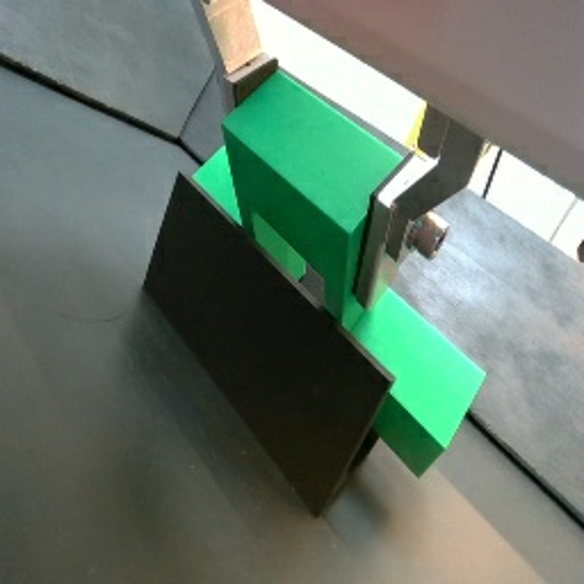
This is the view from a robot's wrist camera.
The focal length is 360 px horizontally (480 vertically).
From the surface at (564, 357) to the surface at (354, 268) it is 319 millimeters.
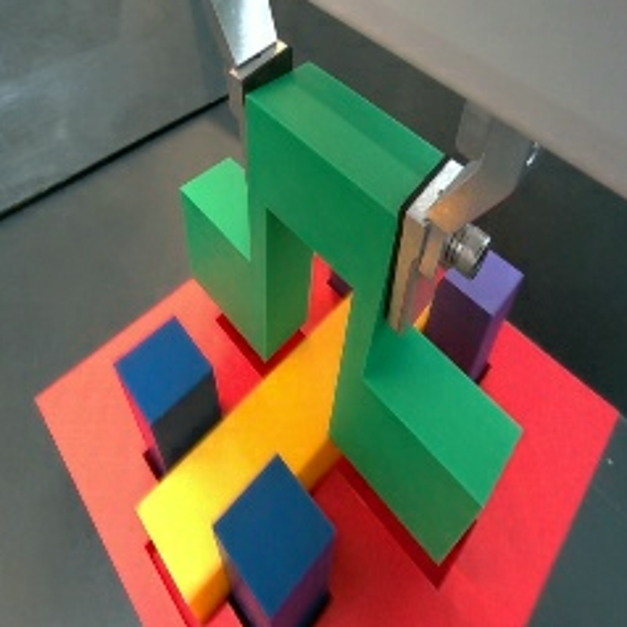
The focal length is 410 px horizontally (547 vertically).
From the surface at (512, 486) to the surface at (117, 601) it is 215 millimeters.
